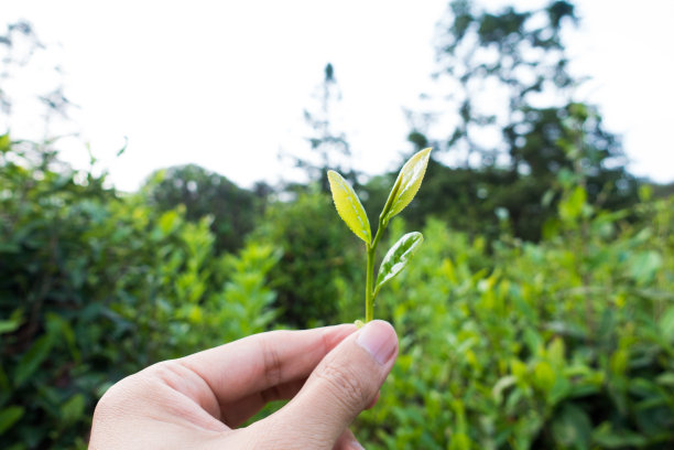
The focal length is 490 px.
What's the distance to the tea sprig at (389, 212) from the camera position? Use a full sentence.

The estimated depth of the tea sprig at (389, 212) from the camera is 7.0in.

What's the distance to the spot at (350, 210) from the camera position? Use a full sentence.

The estimated depth of the spot at (350, 210) from the camera is 7.2in.

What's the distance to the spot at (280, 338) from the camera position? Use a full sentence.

The estimated depth of the spot at (280, 338) from the camera is 10.4in.

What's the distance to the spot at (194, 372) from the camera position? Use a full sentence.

The estimated depth of the spot at (194, 372) from the camera is 9.3in.

